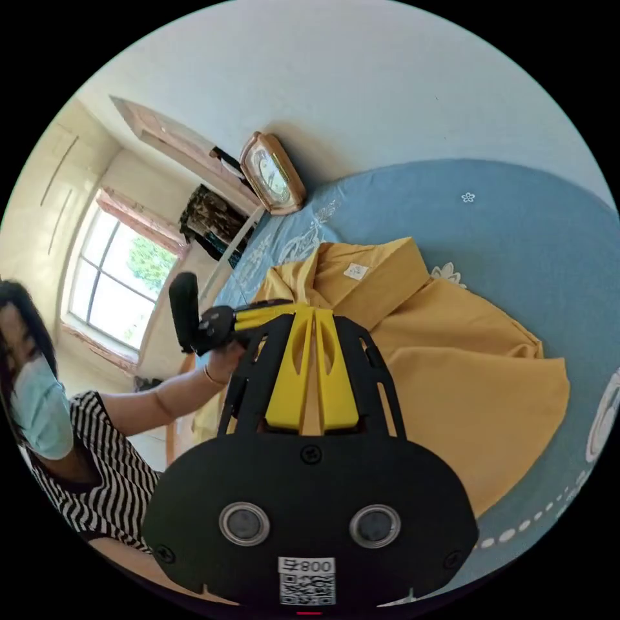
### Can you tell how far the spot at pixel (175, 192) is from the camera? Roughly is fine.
It's about 1.95 m away.

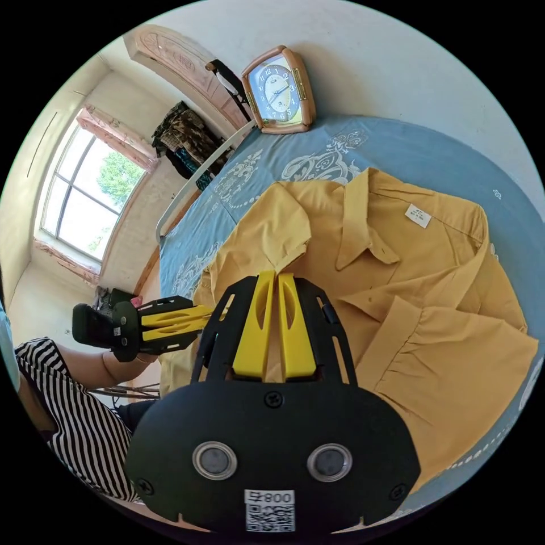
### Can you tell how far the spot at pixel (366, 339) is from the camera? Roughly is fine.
It's about 0.17 m away.

